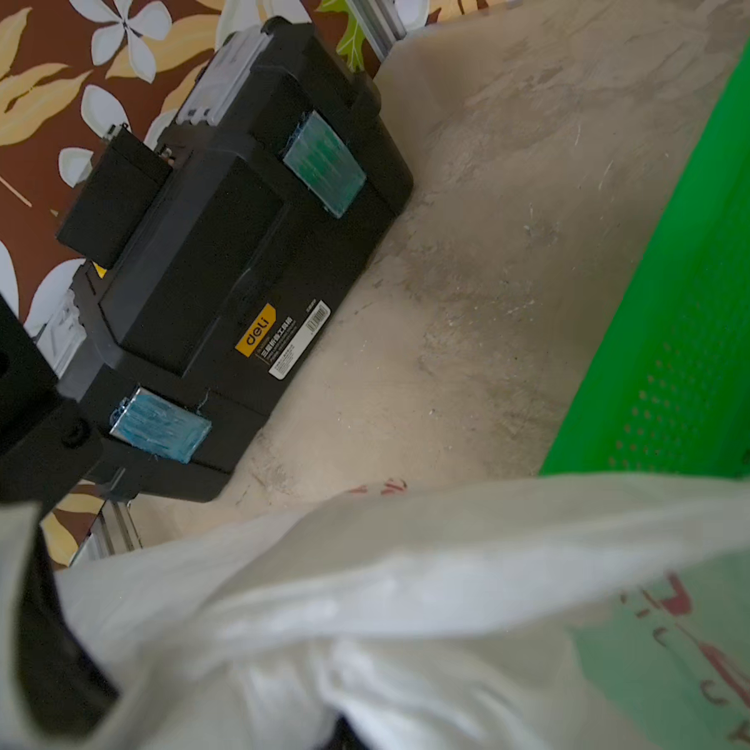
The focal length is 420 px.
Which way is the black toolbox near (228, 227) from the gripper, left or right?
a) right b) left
b
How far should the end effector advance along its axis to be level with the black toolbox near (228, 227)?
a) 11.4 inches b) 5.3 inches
a
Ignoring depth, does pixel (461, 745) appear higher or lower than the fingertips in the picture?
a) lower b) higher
a
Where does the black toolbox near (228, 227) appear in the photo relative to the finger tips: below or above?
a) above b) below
a
